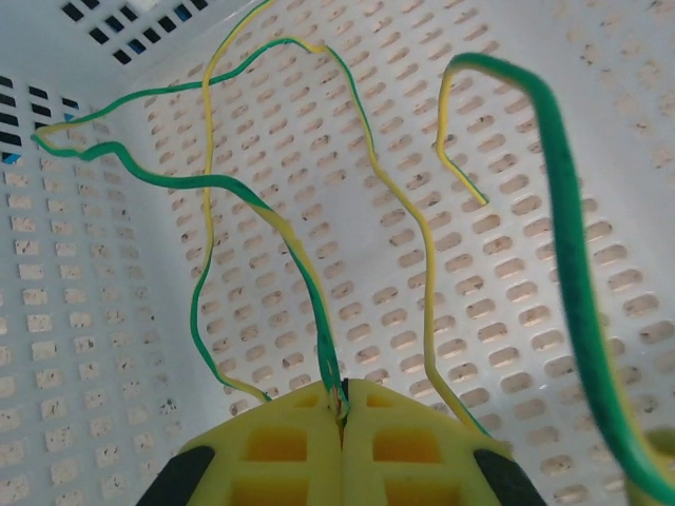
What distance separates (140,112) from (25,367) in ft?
0.480

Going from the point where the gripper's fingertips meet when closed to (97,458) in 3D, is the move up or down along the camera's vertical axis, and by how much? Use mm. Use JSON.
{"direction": "down", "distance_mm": 37}

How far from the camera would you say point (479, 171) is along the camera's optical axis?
161 millimetres

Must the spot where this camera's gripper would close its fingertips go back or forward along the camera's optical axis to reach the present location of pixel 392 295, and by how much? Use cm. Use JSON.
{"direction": "forward", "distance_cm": 7.1}

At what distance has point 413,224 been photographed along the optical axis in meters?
0.166

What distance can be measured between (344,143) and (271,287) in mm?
71

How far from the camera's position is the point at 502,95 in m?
0.162

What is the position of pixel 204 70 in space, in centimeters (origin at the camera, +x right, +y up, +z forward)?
(-7.1, 9.6, 21.6)

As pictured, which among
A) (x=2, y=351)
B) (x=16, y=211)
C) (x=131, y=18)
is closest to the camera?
(x=2, y=351)

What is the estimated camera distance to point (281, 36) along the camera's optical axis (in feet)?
0.662

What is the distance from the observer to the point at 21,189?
163mm

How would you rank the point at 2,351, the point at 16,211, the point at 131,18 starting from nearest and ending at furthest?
the point at 2,351, the point at 16,211, the point at 131,18

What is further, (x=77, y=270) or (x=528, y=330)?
(x=77, y=270)

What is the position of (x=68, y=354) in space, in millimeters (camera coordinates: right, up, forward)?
(-98, -37, 148)

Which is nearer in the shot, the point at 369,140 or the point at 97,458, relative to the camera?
the point at 97,458

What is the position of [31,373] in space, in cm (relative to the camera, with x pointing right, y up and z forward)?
(-10.3, -4.1, 13.6)

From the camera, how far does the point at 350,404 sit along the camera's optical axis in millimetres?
78

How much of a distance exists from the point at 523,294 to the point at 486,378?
1.32 inches

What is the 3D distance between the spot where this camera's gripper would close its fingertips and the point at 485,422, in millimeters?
78

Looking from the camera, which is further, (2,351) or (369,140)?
(369,140)

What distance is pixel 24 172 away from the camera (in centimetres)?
16.8

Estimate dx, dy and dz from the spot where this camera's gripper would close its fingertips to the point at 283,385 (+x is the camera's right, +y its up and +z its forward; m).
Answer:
(-0.024, -0.022, 0.081)

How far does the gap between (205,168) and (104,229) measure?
54 millimetres

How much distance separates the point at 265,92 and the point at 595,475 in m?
0.205

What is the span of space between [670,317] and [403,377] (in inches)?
3.59

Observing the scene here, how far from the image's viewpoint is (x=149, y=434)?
0.517 feet

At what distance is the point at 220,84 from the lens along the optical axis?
211 millimetres
